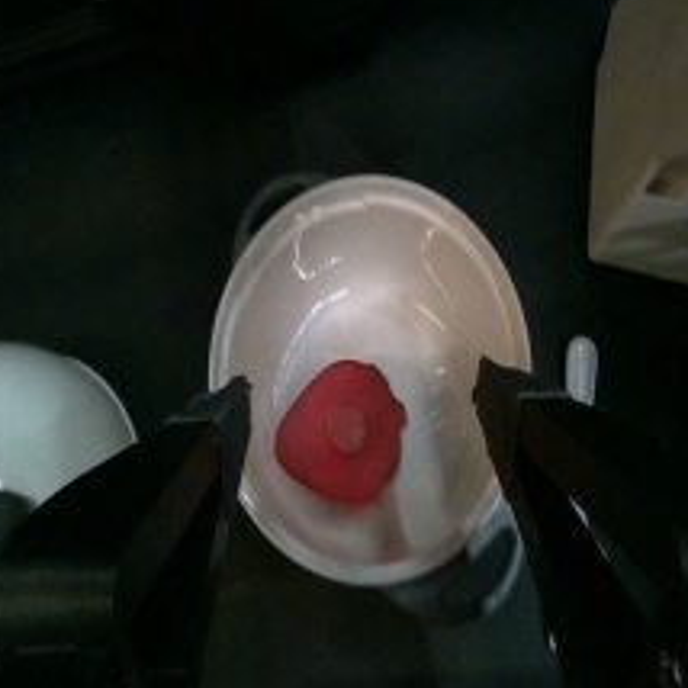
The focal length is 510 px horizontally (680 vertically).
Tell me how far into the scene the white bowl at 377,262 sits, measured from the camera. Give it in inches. About 8.9 in from the camera.
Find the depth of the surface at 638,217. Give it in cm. The camera is 21.4 cm from the surface at 638,217.
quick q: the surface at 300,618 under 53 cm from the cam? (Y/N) Y.
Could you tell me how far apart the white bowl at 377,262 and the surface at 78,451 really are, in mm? roughly 136 mm
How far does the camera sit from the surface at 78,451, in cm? 19.6 cm.
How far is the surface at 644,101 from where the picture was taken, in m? 0.216 m.
